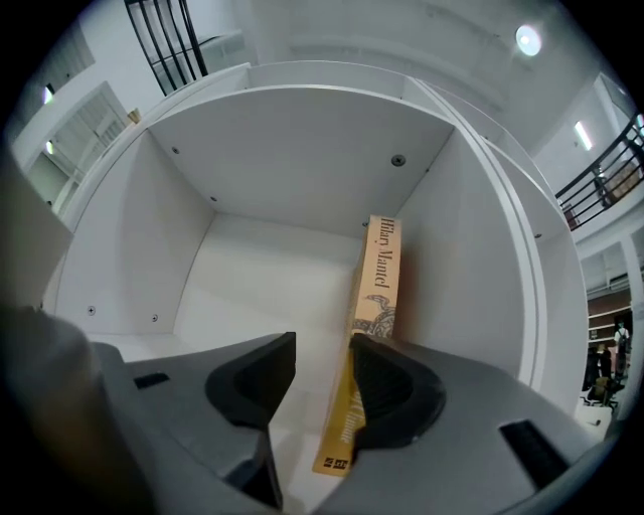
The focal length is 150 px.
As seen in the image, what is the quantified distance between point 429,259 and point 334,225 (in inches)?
7.64

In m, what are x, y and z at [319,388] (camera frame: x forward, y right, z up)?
(0.223, -0.006, -0.234)

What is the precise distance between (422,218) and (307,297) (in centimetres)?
22.0

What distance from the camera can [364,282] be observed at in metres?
0.11

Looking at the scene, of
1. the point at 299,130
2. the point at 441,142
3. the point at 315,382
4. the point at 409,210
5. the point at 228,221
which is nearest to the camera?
the point at 441,142

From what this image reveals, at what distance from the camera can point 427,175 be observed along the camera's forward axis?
0.443ft

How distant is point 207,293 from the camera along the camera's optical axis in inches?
10.58

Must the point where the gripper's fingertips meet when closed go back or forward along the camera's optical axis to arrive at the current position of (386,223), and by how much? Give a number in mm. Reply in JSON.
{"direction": "forward", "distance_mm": 26}

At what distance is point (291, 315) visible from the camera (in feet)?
0.86

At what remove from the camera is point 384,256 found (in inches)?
4.53

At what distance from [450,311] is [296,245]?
0.27 metres

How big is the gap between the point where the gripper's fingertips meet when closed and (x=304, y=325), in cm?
16.8

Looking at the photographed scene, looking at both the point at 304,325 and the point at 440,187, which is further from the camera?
the point at 304,325

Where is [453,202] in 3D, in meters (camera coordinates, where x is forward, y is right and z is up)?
(0.094, 0.102, 0.044)

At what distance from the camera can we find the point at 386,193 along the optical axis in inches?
7.24

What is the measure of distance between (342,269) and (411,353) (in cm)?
23.0

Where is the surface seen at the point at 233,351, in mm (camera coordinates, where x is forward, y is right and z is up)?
(60, -42, -45)

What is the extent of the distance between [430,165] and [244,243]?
340mm

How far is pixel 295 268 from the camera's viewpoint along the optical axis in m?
0.29

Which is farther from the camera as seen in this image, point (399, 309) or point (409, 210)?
point (409, 210)

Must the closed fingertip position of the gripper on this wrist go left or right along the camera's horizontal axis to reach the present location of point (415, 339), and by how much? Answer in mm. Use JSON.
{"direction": "right", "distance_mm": 84}

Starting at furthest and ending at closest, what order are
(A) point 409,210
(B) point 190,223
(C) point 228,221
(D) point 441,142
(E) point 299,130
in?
(C) point 228,221 > (B) point 190,223 > (A) point 409,210 > (E) point 299,130 > (D) point 441,142

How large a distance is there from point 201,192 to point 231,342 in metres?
0.31

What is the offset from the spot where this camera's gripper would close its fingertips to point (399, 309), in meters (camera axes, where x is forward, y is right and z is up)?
(0.040, 0.089, -0.001)

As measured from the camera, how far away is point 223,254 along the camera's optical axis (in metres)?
0.29

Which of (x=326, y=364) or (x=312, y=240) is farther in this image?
(x=312, y=240)

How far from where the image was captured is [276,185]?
215 mm
